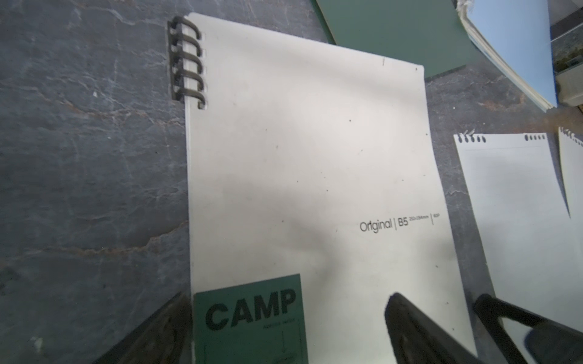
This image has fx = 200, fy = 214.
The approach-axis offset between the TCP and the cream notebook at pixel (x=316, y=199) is 5.1 centimeters.
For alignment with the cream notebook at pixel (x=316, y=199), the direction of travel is right.
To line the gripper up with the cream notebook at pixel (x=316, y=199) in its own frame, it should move 1.7 centimeters to the right and 2.0 centimeters up.
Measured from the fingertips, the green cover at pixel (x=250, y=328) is 2.8 centimeters away.
